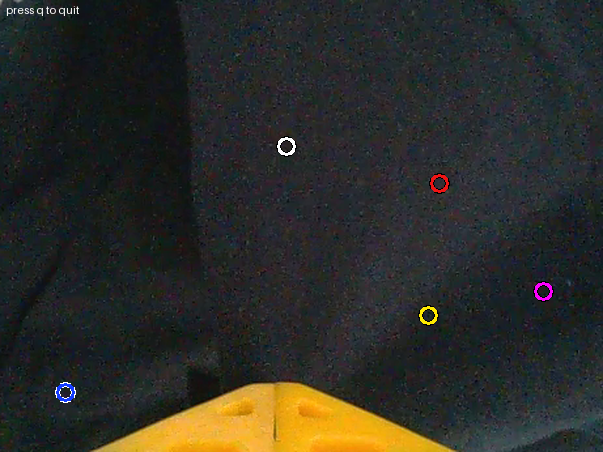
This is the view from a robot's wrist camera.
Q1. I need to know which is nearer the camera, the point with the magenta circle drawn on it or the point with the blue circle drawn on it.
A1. point with the blue circle drawn on it

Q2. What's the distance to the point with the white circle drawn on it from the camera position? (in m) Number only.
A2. 0.182

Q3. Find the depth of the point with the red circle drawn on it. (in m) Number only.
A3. 0.214

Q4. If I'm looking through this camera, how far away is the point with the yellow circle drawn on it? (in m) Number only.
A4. 0.223

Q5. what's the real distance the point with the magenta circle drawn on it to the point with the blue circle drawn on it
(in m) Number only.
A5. 0.206

